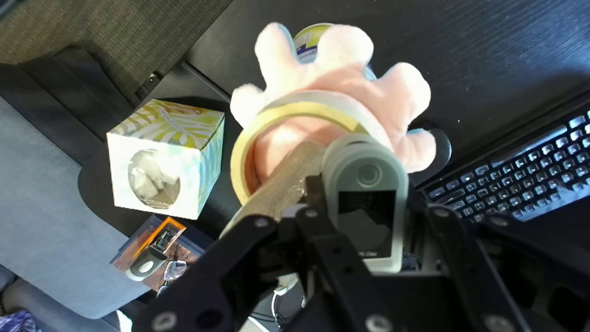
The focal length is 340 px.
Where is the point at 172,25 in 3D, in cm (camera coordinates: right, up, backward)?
(-42.4, 48.4, -115.4)

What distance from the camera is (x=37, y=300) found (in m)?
1.30

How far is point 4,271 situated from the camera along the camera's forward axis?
123.8 centimetres

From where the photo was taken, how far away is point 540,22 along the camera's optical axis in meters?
0.44

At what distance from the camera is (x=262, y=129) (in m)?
0.20

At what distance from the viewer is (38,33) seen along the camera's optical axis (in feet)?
3.93

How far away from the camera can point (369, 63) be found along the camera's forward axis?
1.553 ft

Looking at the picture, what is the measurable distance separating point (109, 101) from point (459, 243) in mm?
1311

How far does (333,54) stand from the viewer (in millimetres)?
245

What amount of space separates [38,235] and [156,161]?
0.97 metres

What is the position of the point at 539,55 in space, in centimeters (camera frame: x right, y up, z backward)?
(32.8, 15.1, -45.7)

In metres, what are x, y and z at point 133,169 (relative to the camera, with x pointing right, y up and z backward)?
(-0.210, -0.003, -0.436)

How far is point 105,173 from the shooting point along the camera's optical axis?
23.50 inches

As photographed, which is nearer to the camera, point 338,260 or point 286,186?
point 338,260

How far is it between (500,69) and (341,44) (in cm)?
33.9

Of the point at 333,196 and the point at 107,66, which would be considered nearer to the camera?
the point at 333,196

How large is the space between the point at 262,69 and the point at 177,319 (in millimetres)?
218

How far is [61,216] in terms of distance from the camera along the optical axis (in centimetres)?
105.8

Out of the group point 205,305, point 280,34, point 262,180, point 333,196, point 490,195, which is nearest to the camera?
point 205,305

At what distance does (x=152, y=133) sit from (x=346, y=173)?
0.34 m

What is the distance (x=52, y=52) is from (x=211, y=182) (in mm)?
1117

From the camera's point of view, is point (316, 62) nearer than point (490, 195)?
Yes

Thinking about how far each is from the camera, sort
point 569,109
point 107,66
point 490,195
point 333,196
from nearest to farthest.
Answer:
point 333,196 < point 569,109 < point 490,195 < point 107,66
